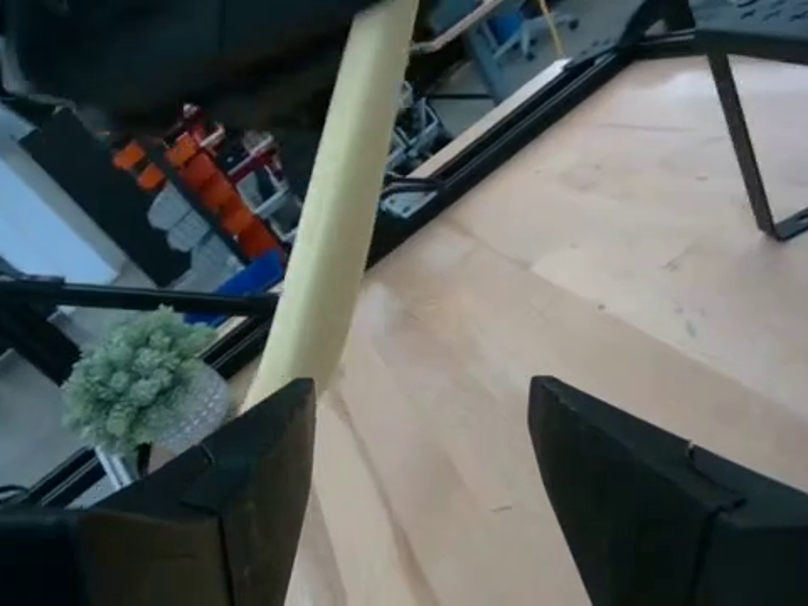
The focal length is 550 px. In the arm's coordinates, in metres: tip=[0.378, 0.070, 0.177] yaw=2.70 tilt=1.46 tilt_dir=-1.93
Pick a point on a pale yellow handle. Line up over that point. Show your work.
Pale yellow handle: pixel (330, 219)
Where the gripper would land: below the image
Offset right in the image ≈ 0.004 m
Offset up in the image ≈ 0.016 m
Image right, in the arm's axes = (cos(yaw), sin(yaw)) = (cos(2.70), sin(2.70)) = (-0.904, 0.427)
Image up, in the arm's axes = (-sin(yaw), cos(yaw)) = (-0.427, -0.904)
Move = offset right × image right + offset up × image up = 0.004 × (-0.904, 0.427) + 0.016 × (-0.427, -0.904) = (-0.010, -0.013) m
New position = tip + move = (0.378, 0.070) + (-0.010, -0.013) = (0.368, 0.057) m
Distance to move = √((-0.010)² + (-0.013)²) = 0.016 m
Lined up before the move (within 0.02 m)? 0.016 < 0.02, so yes
